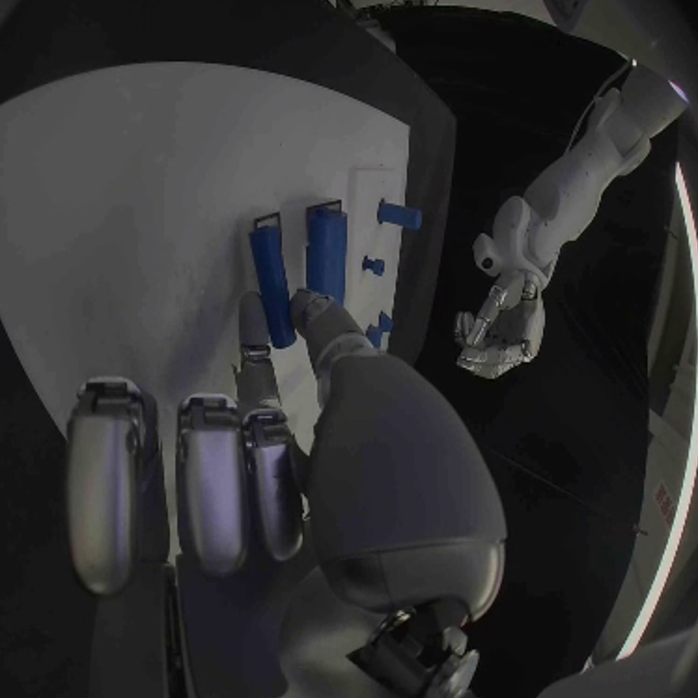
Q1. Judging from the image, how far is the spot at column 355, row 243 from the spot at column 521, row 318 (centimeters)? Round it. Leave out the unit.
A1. 26

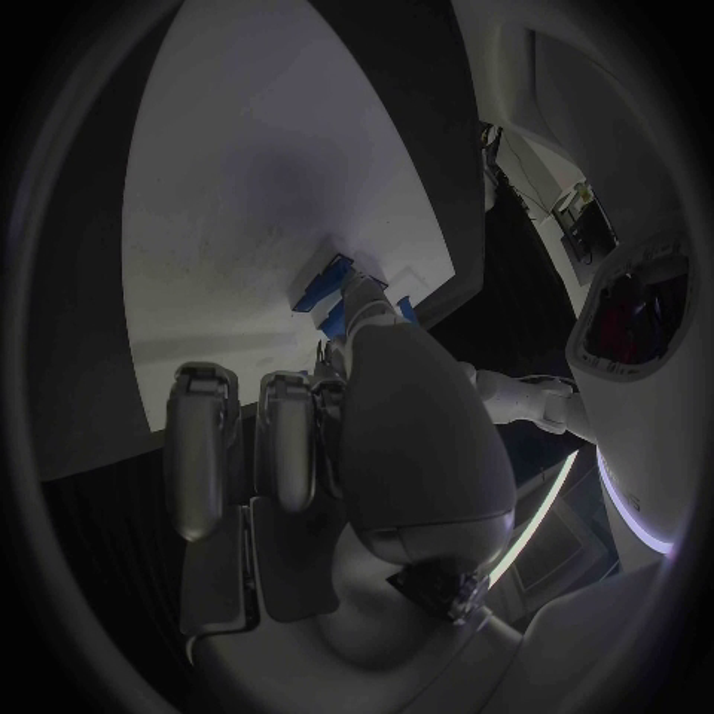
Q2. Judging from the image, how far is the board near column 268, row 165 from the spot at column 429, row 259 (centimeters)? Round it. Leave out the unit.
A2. 20

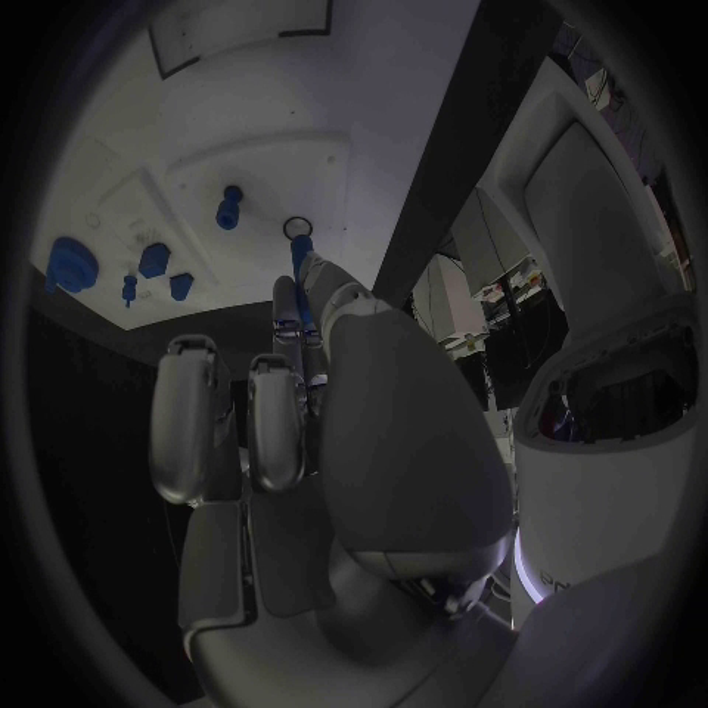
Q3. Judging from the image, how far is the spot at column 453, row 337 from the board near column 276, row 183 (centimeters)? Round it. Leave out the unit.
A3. 149

